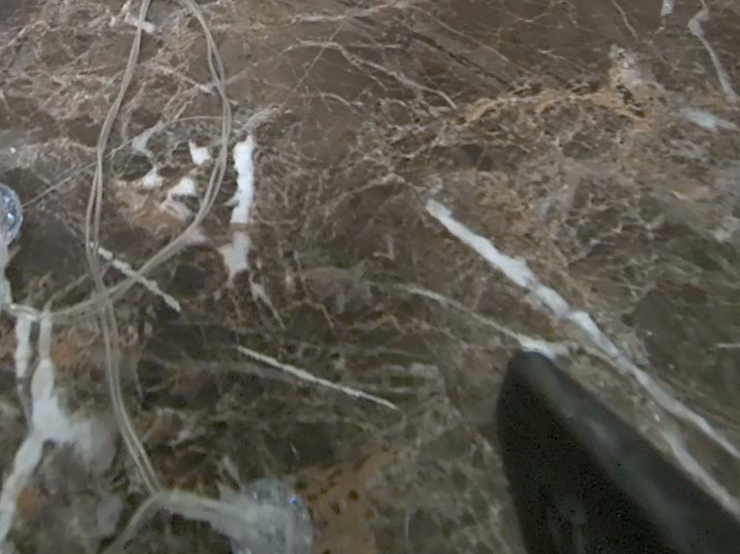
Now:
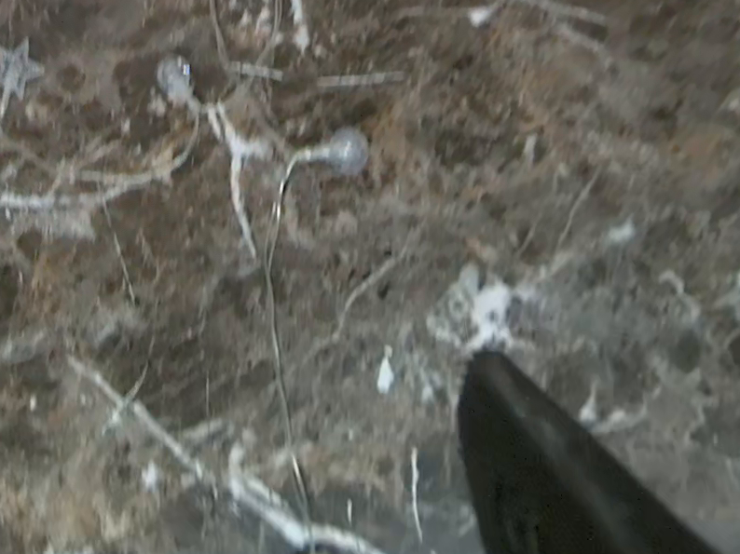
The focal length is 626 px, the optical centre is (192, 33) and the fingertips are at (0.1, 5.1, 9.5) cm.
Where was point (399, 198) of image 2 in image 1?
out of view
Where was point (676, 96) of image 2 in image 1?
out of view
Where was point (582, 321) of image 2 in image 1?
out of view
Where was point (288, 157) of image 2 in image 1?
[139, 488]
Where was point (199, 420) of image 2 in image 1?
out of view
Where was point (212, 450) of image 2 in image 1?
out of view
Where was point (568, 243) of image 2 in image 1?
out of view
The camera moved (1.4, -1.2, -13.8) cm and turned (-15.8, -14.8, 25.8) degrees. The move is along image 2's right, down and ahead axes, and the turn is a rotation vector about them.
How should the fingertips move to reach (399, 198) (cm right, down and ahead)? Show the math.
In image 1: out of view, so can't triangulate
Depth ≈ 26.8 cm
Right of the camera ≈ 8.9 cm
Down from the camera ≈ 6.6 cm
Offset = (right, down, depth) - fingertips = (8.9, 6.6, 26.8) - (0.1, 5.1, 9.5) = (8.8, 1.5, 17.3) cm
Is that point where the fingertips would close? no
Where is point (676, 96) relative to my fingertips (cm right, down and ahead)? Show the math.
In image 1: out of view, so can't triangulate
Depth ≈ 23.9 cm
Right of the camera ≈ 18.5 cm
Down from the camera ≈ 2.2 cm
Offset = (right, down, depth) - fingertips = (18.5, 2.2, 23.9) - (0.1, 5.1, 9.5) = (18.4, -2.9, 14.4) cm
Is that point where the fingertips would close? no
